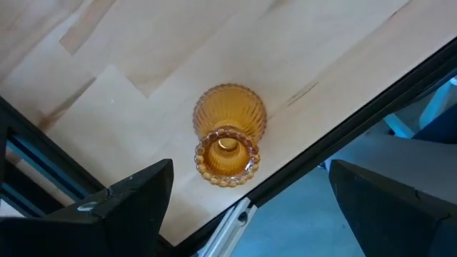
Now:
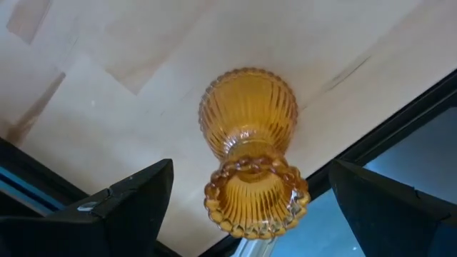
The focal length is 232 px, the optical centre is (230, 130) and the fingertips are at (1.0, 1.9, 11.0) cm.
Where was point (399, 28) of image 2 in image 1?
[337, 65]
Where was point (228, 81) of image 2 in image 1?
[217, 92]
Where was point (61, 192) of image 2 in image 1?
[78, 174]
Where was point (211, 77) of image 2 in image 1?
[204, 89]
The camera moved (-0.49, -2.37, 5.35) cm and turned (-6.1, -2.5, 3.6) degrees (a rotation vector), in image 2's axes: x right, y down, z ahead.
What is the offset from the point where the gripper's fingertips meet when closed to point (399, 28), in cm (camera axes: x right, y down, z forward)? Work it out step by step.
In image 1: (337, 65)
Lens distortion: small
With the camera's turn undone = (337, 65) rotated by (6.1, 2.5, -3.6) degrees = (349, 28)
Shift in x = 349 - 399 = -50 px
Pixels from centre = 349 - 230 = 119 px
Depth = (focal length * move right - pixels from centre * move ahead) / shift = (232 * (-0.49) - 119 * 5.35) / (-50) = (-113.68 - 636.65) / (-50) = -750.33 / (-50) = 15.0 cm
Right of the camera ≈ 11.1 cm
Down from the camera ≈ -6.7 cm
Offset = (right, down, depth) - fingertips = (11.1, -6.7, 15.0) - (1.0, 1.9, 11.0) = (10.1, -8.6, 4.0) cm
Between the fingers? no
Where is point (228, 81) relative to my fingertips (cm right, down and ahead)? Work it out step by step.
In image 1: (217, 92)
Lens distortion: small
With the camera's turn undone = (217, 92) rotated by (6.1, 2.5, -3.6) degrees = (224, 67)
Shift in y = 67 - 81 = -14 px
Pixels from centre = 67 - 130 = -63 px
Depth = (focal length * move down - pixels from centre * move ahead) / shift = (232 * (-2.37) - (-63) * 5.35) / (-14) = (-549.84 - (-337.05)) / (-14) = -212.79 / (-14) = 15.2 cm
Right of the camera = (x - centre x) * depth / focal length = (228 - 230) * 15.2 / 232 = -0.1 cm
Down from the camera = (y - centre y) * depth / focal length = (81 - 130) * 15.2 / 232 = -3.2 cm
Offset = (right, down, depth) - fingertips = (-0.1, -3.2, 15.2) - (1.0, 1.9, 11.0) = (-1.1, -5.1, 4.2) cm
Between the fingers? no
